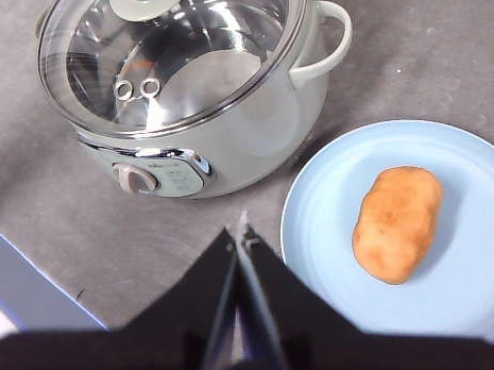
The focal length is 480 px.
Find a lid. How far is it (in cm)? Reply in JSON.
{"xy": [170, 26], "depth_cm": 50.4}
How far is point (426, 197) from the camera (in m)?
0.355
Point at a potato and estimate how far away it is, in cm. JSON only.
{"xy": [394, 230], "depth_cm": 34.8}
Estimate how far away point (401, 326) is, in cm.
36.4
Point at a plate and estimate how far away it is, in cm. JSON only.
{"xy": [479, 285], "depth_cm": 36.3}
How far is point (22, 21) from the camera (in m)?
0.687
